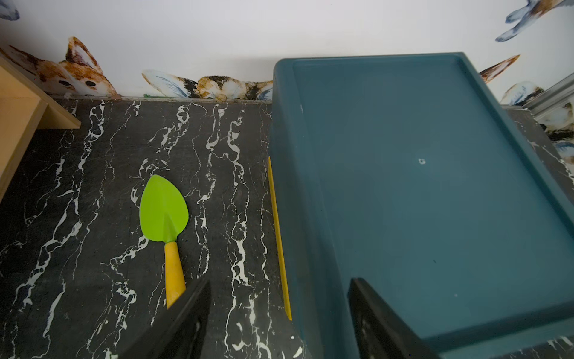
Can you tell me the distance from the gripper's fingers to the green plastic trowel at (163, 214)?

Looks like 29.5 cm.

